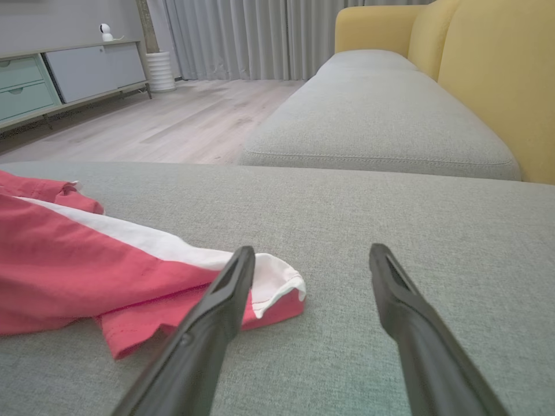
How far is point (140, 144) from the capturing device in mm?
1755

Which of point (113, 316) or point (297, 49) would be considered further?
point (297, 49)

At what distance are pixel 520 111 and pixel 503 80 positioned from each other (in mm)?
140

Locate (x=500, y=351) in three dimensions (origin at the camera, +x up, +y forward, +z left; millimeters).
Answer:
(-79, 138, -124)

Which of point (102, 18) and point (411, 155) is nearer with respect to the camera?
point (411, 155)

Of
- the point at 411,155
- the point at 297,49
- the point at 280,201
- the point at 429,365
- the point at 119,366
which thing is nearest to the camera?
the point at 429,365

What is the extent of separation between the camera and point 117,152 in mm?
1676

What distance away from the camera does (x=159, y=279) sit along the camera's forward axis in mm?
178

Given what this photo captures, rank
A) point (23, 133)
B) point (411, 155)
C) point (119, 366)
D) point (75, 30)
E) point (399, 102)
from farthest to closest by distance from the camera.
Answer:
point (75, 30)
point (23, 133)
point (399, 102)
point (411, 155)
point (119, 366)

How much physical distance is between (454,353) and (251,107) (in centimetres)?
248.5

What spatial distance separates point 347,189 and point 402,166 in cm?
24.5

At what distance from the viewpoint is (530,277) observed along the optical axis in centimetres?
18.0

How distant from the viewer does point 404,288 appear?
80 mm

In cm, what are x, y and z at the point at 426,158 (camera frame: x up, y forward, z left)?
(8.8, 48.8, -26.4)

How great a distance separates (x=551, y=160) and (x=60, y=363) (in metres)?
0.67

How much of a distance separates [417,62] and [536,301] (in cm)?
193.9

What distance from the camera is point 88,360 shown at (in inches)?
6.43

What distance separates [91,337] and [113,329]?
0.03m

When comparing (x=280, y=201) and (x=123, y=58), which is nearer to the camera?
(x=280, y=201)

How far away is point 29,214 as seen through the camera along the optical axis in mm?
192

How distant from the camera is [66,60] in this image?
2093 mm

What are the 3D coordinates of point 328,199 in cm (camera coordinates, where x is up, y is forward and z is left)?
(0.9, 29.2, -5.3)

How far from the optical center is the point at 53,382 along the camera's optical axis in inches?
6.13
